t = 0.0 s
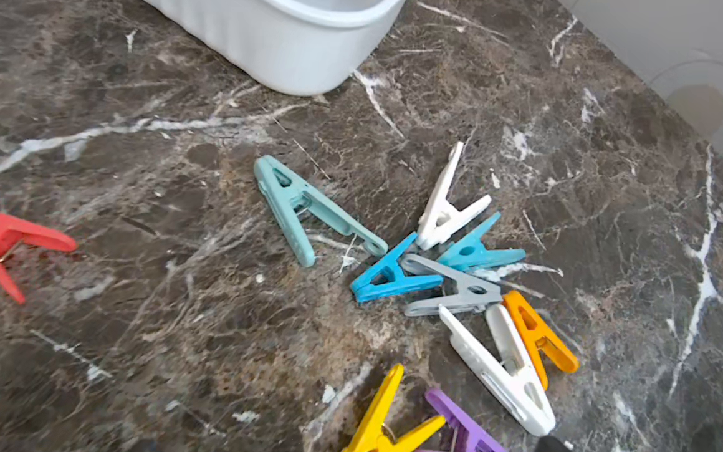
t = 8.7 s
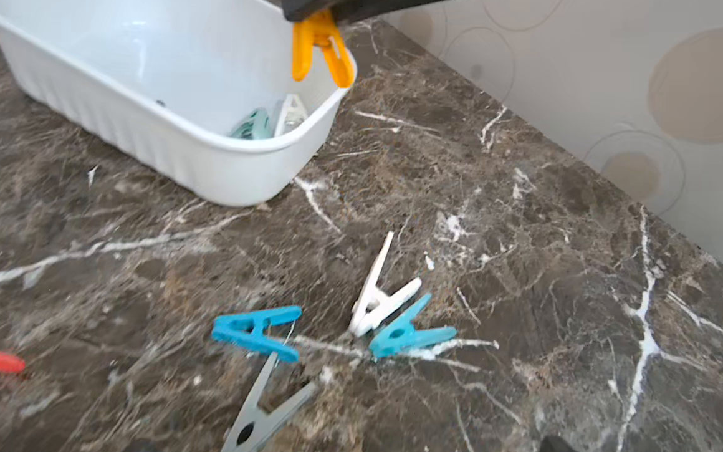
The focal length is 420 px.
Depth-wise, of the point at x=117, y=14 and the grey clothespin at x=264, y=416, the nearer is the grey clothespin at x=264, y=416.
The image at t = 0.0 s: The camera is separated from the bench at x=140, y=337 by 16.9 centimetres.
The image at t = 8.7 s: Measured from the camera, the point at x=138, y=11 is 37.2 centimetres away.
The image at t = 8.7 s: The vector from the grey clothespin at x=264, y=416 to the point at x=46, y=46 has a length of 23.4 centimetres.
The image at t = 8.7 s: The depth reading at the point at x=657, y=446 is 26.7 centimetres.
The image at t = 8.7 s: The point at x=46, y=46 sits 23.9 centimetres from the camera.
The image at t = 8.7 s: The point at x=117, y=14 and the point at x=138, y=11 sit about 1.8 centimetres from each other.
